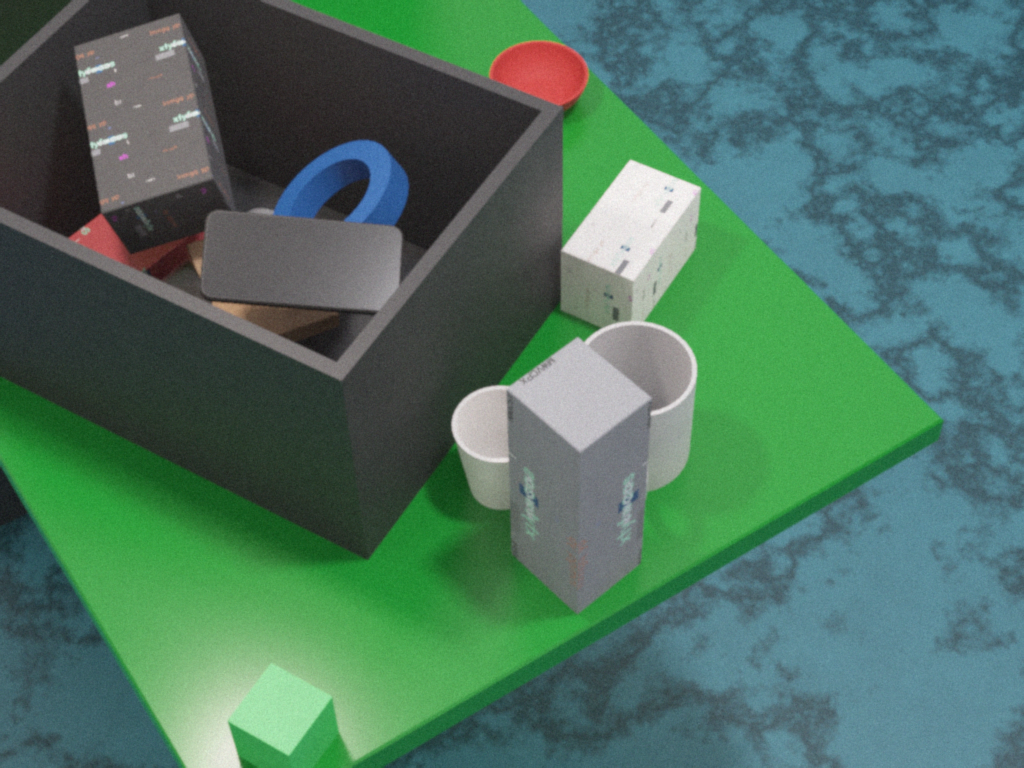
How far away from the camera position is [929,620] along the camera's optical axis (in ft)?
6.86

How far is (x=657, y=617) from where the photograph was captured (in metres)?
2.10

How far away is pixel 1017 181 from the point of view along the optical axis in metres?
2.51

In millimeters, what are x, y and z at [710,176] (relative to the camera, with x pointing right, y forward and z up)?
(272, 2529, 285)

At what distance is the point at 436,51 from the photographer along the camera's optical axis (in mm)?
1747

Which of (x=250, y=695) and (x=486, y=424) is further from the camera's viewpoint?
(x=486, y=424)

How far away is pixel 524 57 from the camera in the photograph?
171.1 cm

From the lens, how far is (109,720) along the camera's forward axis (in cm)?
203.2

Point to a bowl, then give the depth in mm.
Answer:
(543, 71), 1715 mm

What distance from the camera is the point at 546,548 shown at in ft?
4.39

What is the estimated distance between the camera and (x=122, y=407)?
143.1 cm

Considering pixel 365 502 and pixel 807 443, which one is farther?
pixel 807 443

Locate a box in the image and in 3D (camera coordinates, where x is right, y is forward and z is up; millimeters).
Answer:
[153,133], at (-270, 1387, 188)

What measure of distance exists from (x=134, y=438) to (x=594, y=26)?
1.45 m

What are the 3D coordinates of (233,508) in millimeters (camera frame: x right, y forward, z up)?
(-216, 1428, -96)

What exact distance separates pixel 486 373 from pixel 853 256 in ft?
3.58

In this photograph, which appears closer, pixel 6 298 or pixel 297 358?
pixel 297 358

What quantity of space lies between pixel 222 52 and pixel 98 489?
38.1 cm

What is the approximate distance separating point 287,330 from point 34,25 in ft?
1.66
